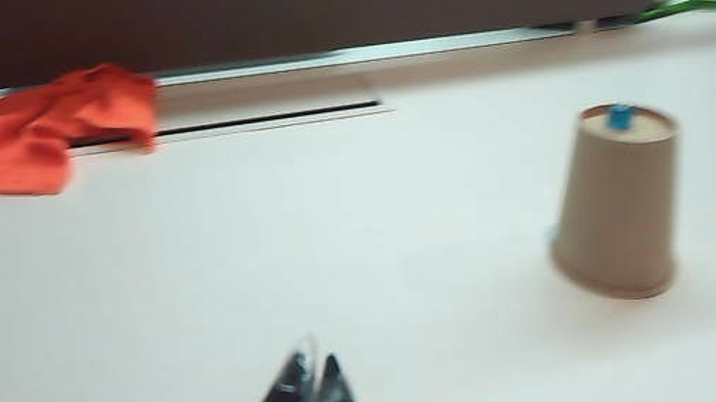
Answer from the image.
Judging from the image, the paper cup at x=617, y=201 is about 10.7 centimetres long.
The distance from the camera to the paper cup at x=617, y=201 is 34.8 centimetres.
